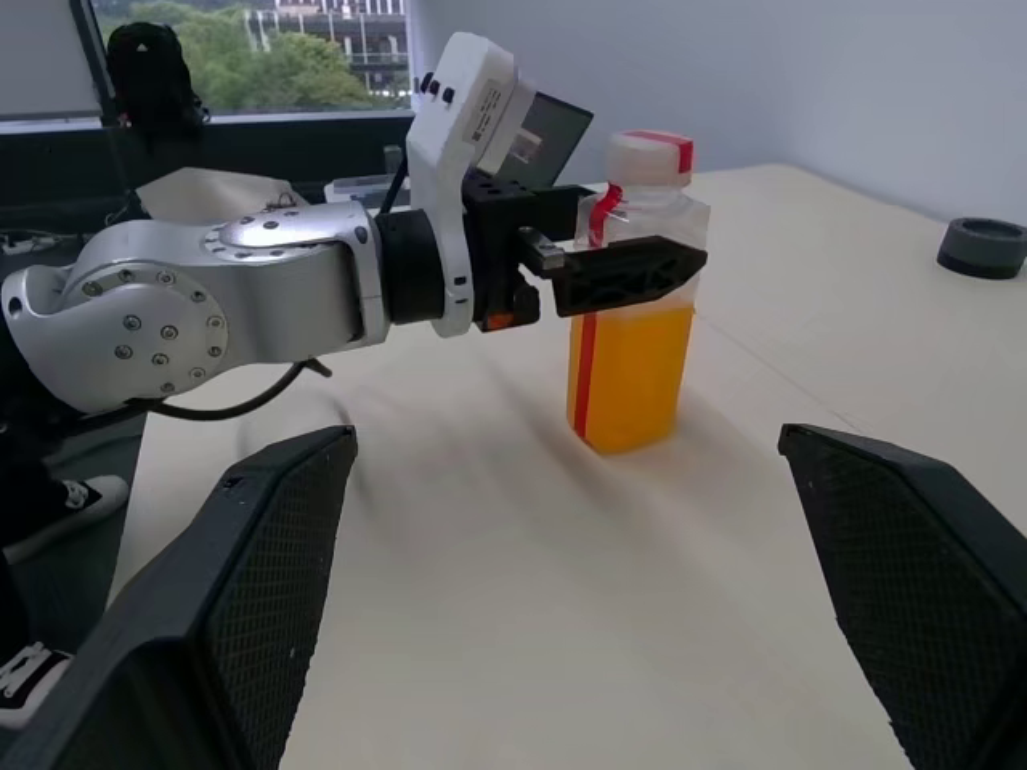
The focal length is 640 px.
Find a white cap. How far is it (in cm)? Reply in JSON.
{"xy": [653, 159], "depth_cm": 27.5}
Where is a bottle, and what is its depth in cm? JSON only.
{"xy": [629, 352], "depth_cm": 31.3}
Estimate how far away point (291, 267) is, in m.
0.235
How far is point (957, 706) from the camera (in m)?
0.064
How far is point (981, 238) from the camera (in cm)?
54.3
